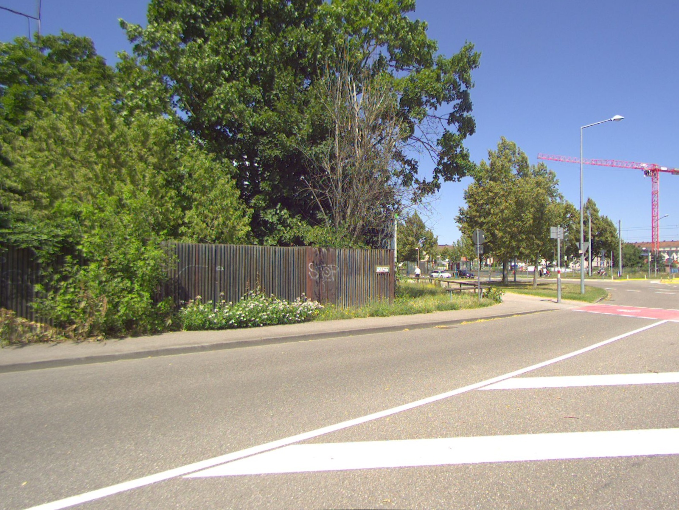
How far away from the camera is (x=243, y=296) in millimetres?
11176

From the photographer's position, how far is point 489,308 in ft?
45.9

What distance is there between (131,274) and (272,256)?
3658 millimetres

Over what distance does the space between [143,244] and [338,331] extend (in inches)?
194

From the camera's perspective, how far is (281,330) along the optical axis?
9.47 metres

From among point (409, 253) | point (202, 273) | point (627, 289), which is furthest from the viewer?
point (409, 253)

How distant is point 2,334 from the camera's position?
8427 millimetres

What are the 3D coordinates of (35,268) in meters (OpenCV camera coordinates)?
(-6.13, 0.27, 8.91)

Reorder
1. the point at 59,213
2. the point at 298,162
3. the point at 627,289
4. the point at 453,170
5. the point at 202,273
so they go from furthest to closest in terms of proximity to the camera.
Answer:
the point at 627,289
the point at 453,170
the point at 298,162
the point at 202,273
the point at 59,213

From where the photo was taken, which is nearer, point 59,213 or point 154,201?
point 59,213

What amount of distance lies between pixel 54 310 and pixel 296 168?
1184cm

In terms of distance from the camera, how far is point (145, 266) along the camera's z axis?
9679 mm

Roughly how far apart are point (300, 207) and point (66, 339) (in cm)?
950

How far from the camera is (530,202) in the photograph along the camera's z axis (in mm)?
29226

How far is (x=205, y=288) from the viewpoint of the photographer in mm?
10930

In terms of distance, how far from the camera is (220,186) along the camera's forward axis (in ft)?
37.4

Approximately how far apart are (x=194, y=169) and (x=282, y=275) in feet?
12.1

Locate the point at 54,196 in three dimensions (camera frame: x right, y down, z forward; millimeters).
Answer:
(-6832, -1351, 10588)

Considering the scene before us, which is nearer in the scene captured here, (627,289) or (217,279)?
(217,279)

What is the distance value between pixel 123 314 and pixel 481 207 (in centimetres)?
3387

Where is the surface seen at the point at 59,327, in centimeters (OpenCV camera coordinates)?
(-590, 148, 927)

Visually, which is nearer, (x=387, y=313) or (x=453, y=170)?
(x=387, y=313)

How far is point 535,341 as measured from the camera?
324 inches
